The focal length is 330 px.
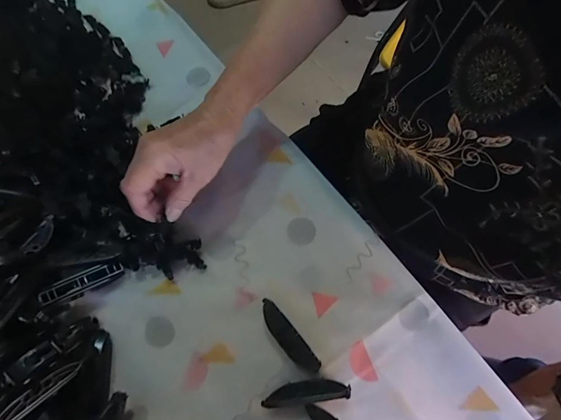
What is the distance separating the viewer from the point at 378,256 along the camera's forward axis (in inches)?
13.98

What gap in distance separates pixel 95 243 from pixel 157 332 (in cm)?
11.3

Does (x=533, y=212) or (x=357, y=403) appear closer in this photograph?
(x=533, y=212)

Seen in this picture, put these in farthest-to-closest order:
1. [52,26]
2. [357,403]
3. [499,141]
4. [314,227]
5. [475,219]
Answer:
[52,26] > [314,227] > [357,403] > [475,219] > [499,141]

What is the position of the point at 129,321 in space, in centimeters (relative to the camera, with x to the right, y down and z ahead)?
(-15.5, 11.4, 33.5)

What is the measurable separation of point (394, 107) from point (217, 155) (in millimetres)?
175

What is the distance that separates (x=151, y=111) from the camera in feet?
1.333

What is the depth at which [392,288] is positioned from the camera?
0.340 meters

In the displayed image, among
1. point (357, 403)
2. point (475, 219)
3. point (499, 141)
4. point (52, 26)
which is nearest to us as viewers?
point (499, 141)

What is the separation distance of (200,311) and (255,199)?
0.135 meters

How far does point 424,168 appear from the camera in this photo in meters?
0.308

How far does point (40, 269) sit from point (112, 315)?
3.26 inches

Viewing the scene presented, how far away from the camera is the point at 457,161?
0.907ft

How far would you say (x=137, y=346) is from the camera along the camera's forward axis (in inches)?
12.93

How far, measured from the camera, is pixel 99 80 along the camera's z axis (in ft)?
1.380

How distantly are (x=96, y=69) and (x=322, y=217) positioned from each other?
0.343m

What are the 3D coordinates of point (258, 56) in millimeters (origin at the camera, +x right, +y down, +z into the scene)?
(-22, -150, 321)

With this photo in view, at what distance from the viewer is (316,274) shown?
351 mm

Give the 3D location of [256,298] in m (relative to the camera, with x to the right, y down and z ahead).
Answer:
(-0.025, 0.093, 0.341)

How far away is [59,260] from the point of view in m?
0.333

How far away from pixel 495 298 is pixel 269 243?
0.897 feet

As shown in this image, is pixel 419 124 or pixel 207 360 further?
pixel 207 360

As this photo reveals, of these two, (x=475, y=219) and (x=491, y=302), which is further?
(x=491, y=302)
